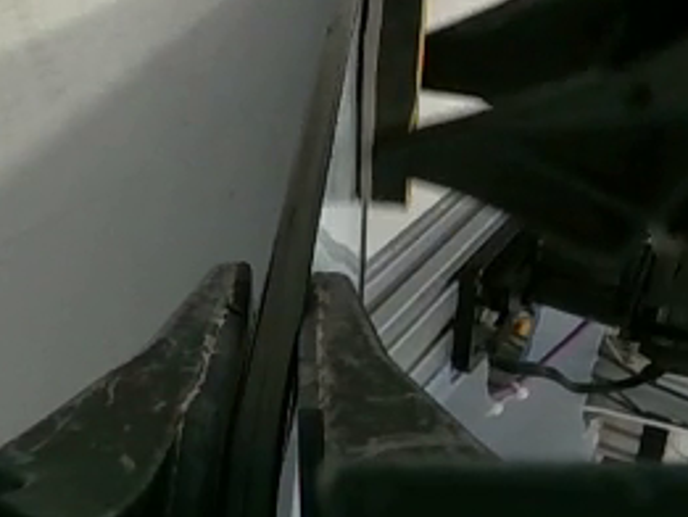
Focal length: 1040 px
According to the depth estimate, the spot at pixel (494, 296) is 59.0cm from the camera.
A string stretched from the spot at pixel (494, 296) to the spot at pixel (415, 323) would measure 9.7cm.
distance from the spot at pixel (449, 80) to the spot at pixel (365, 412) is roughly 24.1cm
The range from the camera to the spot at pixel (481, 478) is 3.5cm.
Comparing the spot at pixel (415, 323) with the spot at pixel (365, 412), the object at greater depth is the spot at pixel (415, 323).
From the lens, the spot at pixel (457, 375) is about 59.0cm away.
